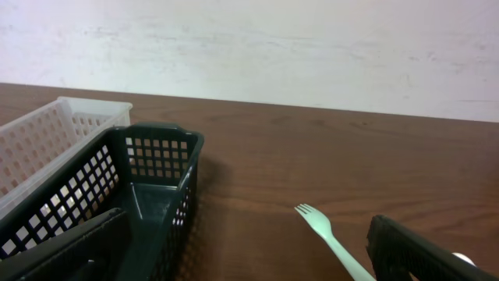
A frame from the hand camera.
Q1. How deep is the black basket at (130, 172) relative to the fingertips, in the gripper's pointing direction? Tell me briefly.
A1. 22.2 cm ahead.

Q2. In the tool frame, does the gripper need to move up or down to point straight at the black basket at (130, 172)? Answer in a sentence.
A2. Move the gripper down.

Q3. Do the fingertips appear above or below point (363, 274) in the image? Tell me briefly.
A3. In the image, the fingertips are above point (363, 274).

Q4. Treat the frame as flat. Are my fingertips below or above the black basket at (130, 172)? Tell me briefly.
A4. In the frame, the fingertips are below the black basket at (130, 172).

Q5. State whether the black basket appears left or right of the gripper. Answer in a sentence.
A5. For the black basket, it's left.

